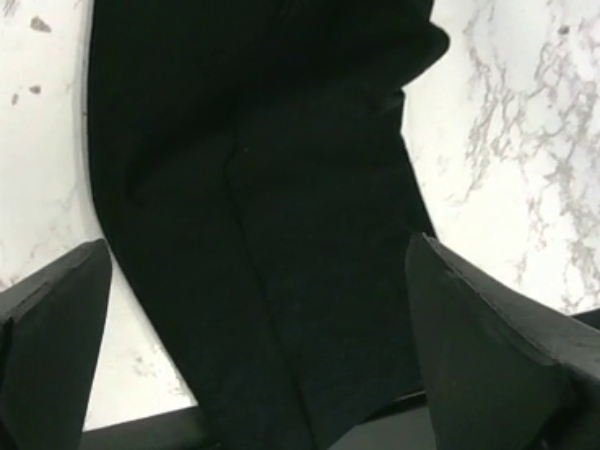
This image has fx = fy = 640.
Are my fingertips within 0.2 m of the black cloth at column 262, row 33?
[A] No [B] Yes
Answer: [A]
